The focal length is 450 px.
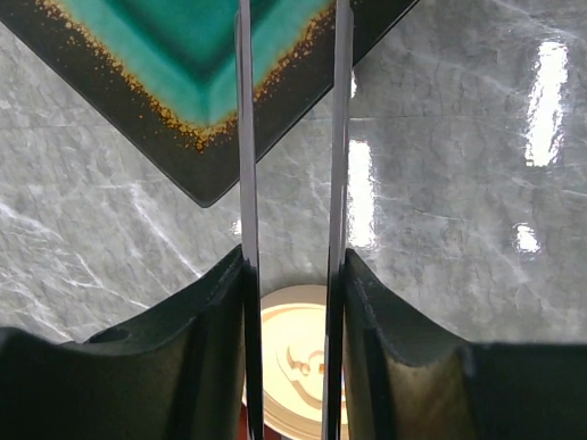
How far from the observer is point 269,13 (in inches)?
7.42

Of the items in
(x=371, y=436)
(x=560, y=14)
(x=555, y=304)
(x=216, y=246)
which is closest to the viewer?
(x=371, y=436)

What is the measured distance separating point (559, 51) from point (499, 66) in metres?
0.023

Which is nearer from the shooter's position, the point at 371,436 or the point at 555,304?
the point at 371,436

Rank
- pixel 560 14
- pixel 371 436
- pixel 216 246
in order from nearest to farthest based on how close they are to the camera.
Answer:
pixel 371 436
pixel 560 14
pixel 216 246

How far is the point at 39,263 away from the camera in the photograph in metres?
0.320

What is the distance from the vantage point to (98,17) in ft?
0.685

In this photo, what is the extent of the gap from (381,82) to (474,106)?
4.3 cm

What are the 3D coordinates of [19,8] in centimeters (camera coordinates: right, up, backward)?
(-12.9, 10.0, -21.0)

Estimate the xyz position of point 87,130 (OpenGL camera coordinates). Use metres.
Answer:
(-0.118, 0.052, -0.258)

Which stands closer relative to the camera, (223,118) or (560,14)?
(560,14)

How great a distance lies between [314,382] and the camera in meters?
0.290

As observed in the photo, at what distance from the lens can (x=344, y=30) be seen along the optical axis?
172 mm

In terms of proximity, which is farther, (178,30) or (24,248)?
(24,248)

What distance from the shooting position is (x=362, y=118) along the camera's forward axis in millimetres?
211

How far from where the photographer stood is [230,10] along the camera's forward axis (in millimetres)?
195

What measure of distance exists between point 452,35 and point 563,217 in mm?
101

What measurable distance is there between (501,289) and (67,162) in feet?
0.850

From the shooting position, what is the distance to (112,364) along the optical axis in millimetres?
48

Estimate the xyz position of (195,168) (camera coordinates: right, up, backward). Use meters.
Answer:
(-0.049, 0.026, -0.225)

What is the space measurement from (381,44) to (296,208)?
0.095 m

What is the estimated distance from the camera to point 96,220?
0.287 meters

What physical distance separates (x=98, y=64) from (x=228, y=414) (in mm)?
180
